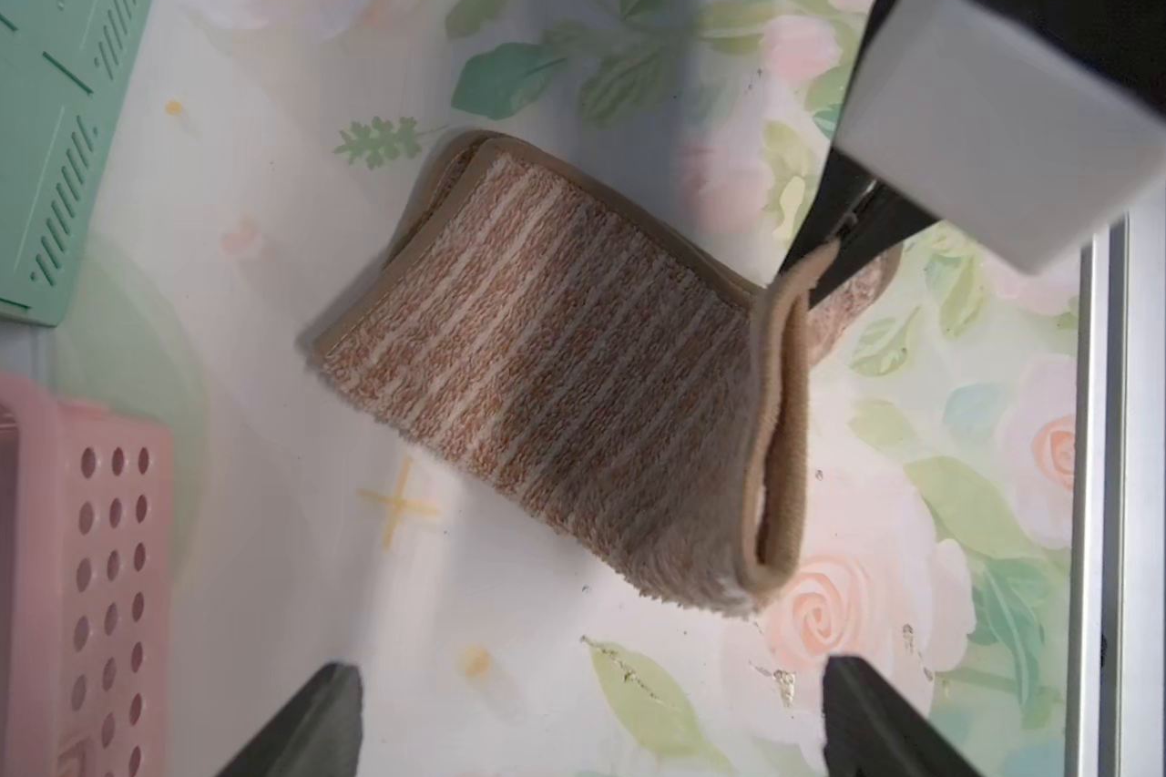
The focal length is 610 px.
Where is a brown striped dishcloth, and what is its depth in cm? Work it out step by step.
Location: (553, 342)
Edge pixels: (535, 515), (637, 207)
Apparent span = sqrt((637 - 535)^2 + (515 - 207)^2) = 324 px
Real span ≈ 12.4 cm
Distance = focal length * real span / apparent span = 610 * 12.4 / 324 = 23.3 cm
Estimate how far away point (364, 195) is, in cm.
25.0
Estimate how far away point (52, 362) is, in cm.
22.7
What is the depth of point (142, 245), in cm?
23.7
